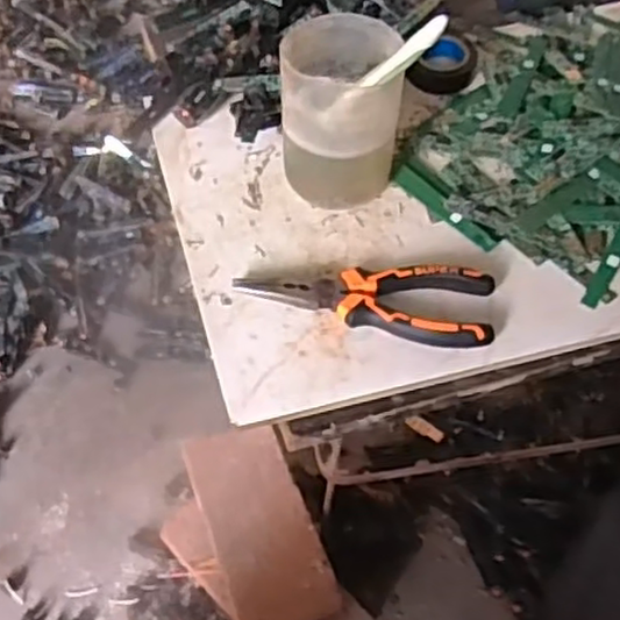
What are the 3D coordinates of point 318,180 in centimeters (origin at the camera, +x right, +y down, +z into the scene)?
(0.5, -8.4, 53.6)

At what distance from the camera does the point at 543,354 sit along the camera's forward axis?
1.653 feet

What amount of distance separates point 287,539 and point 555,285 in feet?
1.24

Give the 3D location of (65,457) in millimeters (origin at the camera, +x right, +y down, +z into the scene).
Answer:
(-280, 169, 909)

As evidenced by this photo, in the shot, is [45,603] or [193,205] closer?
[193,205]

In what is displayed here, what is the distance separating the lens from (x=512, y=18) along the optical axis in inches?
26.65

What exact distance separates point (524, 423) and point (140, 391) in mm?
443

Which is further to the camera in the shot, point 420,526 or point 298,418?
point 420,526

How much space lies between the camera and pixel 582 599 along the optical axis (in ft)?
1.52

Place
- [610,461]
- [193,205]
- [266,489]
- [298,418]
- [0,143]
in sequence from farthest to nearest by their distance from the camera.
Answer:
1. [0,143]
2. [610,461]
3. [266,489]
4. [193,205]
5. [298,418]

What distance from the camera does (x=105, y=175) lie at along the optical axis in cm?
109.7

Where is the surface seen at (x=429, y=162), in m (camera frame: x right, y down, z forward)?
(0.083, -0.103, 0.582)

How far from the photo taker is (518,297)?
0.52m

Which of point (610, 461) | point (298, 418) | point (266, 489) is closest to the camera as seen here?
point (298, 418)

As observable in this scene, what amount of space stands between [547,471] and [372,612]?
0.791ft

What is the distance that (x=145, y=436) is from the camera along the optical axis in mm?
925

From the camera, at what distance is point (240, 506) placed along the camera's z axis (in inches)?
30.94

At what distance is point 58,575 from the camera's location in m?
0.83

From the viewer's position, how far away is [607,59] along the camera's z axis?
61.0 centimetres

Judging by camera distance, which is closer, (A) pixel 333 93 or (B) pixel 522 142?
(A) pixel 333 93

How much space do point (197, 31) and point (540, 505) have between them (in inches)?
22.73

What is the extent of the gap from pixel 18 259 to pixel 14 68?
37.0 cm

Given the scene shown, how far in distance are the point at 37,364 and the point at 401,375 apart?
2.038ft
